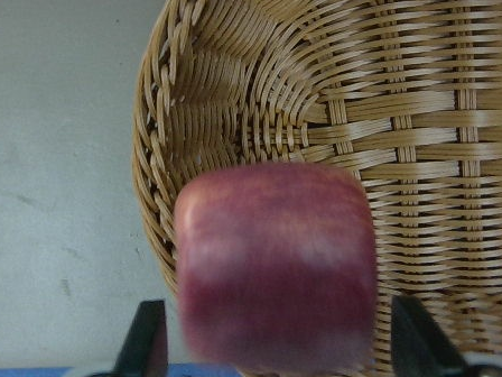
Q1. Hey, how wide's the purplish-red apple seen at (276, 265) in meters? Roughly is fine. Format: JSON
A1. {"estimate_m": 0.07}

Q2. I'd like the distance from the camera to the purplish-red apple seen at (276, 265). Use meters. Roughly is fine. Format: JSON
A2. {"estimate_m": 0.18}

